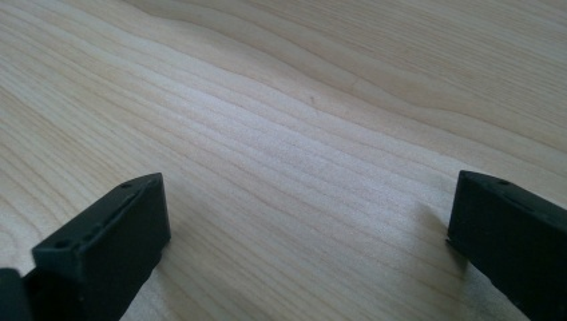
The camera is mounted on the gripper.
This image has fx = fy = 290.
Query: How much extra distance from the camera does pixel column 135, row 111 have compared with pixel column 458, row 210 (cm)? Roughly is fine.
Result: 4 centimeters
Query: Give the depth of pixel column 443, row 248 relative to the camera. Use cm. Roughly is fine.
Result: 9 centimeters
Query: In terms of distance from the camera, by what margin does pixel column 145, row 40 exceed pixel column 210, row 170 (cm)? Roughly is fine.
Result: 3 centimeters
